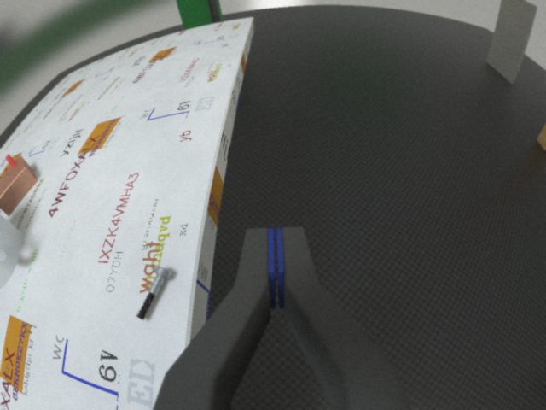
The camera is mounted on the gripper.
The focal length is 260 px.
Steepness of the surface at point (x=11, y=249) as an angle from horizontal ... 90 deg
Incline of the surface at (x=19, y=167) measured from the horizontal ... 2 deg
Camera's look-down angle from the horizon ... 53 deg
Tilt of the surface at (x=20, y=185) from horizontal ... 90 deg
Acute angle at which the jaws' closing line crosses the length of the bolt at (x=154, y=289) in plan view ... 69 deg
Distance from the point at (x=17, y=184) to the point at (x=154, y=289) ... 28.4 centimetres
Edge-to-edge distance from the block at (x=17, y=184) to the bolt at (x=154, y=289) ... 27.1 centimetres
